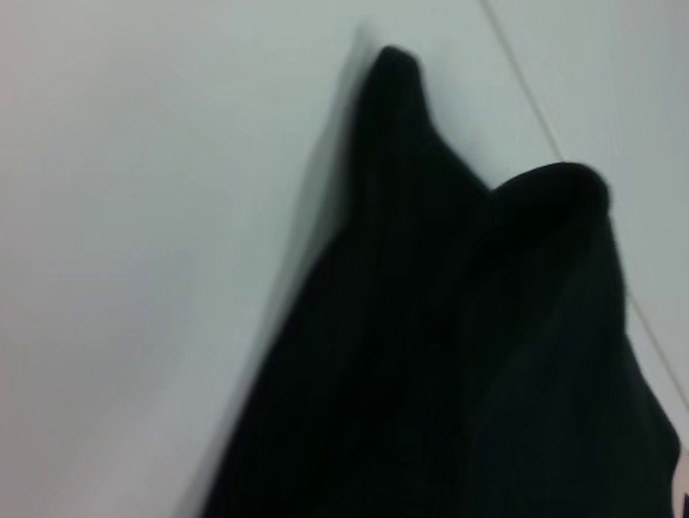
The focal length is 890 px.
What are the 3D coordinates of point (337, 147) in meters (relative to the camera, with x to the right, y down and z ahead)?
(-0.002, -0.030, 0.236)

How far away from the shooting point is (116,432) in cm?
16.8

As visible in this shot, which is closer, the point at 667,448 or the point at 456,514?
the point at 456,514

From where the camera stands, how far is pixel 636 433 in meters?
0.301

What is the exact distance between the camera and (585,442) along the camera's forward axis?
277 millimetres

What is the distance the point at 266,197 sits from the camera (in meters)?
0.211

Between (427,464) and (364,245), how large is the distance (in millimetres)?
55

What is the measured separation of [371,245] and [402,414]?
43mm

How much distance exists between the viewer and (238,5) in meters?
0.210

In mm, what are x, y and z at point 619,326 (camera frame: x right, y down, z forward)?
(84, 21, 279)

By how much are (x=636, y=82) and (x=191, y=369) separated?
1.093 ft

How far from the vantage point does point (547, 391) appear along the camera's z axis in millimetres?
252

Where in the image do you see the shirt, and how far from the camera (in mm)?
(446, 358), 217 mm

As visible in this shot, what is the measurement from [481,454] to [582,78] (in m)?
0.227

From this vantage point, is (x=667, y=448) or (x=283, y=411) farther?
(x=667, y=448)

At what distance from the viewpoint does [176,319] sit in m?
0.183

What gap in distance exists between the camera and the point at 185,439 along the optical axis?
7.15 inches

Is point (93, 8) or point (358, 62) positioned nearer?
point (93, 8)
